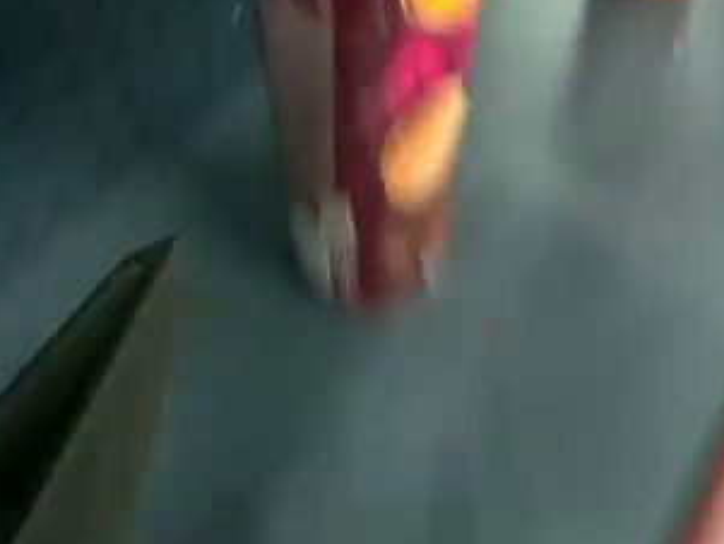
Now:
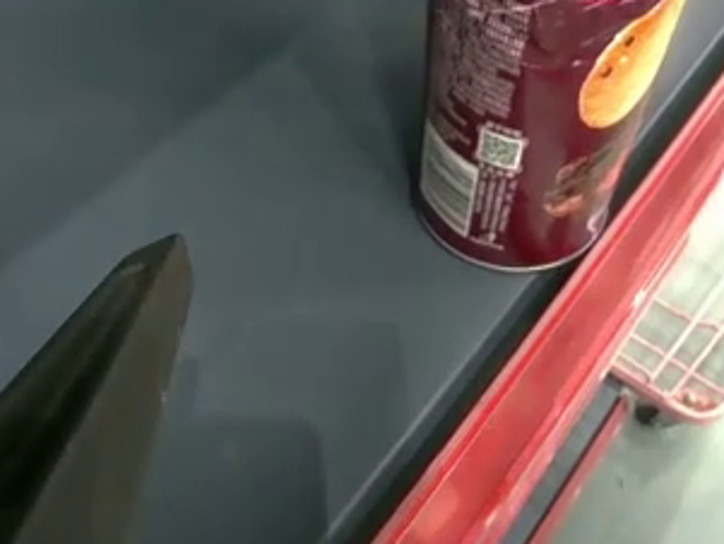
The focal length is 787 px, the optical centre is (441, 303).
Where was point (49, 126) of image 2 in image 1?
[195, 428]
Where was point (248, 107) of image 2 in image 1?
[374, 395]
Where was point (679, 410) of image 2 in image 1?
hidden
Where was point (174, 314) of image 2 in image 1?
on the gripper
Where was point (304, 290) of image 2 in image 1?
out of view
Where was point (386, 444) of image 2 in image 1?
out of view
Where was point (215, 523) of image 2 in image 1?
out of view
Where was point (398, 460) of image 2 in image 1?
out of view
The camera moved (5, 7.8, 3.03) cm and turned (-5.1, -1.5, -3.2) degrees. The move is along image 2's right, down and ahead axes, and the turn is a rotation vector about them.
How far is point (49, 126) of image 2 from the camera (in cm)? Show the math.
In image 1: (195, 428)
Lens distortion: small
With the camera's turn undone = (195, 428) rotated by (5.1, 1.5, 3.2) degrees = (215, 343)
Parallax in y = 343 - 126 = 217 px
Pixels from centre = 343 - 303 = 40 px
Depth = (focal length × move down - pixels from centre × move ahead) / parallax = (787 × 7.8 - 40 × 3.03) / 217 = (6138.6 - 121.2) / 217 = 6017.4 / 217 = 27.7 cm
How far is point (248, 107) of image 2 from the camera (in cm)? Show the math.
In image 1: (374, 395)
Lens distortion: small
With the camera's turn undone = (374, 395) rotated by (5.1, 1.5, 3.2) degrees = (392, 321)
Parallax in y = 321 - 107 = 214 px
Pixels from centre = 321 - 303 = 18 px
Depth = (focal length × move down - pixels from centre × move ahead) / parallax = (787 × 7.8 - 18 × 3.03) / 214 = (6138.6 - 54.54) / 214 = 6084.06 / 214 = 28.4 cm
